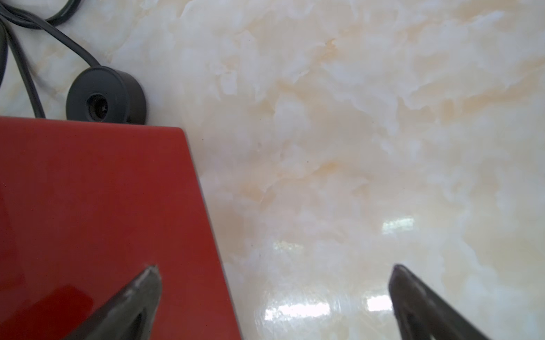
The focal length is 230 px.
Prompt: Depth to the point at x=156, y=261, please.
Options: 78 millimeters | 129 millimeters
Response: 129 millimeters

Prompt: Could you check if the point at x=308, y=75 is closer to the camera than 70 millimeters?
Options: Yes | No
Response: No

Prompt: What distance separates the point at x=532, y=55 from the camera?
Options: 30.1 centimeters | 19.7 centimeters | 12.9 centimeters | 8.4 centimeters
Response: 12.9 centimeters

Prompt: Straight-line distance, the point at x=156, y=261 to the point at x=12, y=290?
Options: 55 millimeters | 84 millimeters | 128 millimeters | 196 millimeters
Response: 55 millimeters

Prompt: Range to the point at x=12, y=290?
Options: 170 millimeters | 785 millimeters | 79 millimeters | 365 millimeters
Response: 79 millimeters

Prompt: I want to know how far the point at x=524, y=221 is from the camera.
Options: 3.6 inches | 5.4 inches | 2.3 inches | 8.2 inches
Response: 5.4 inches

